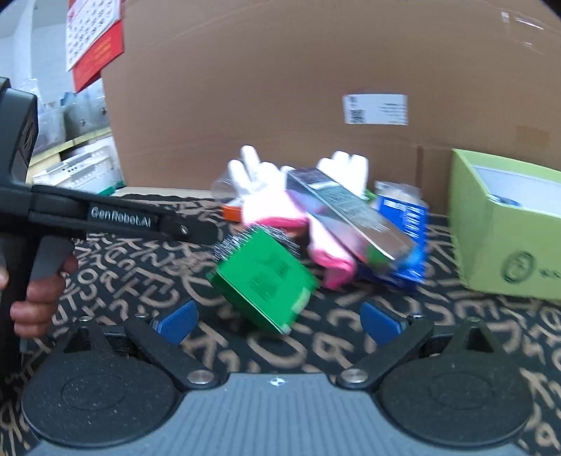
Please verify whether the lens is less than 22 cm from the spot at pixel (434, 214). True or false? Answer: false
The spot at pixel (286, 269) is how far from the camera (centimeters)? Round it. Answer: 19 cm
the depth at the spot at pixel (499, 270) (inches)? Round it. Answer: 6 in
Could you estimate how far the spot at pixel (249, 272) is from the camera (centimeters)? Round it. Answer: 18 cm
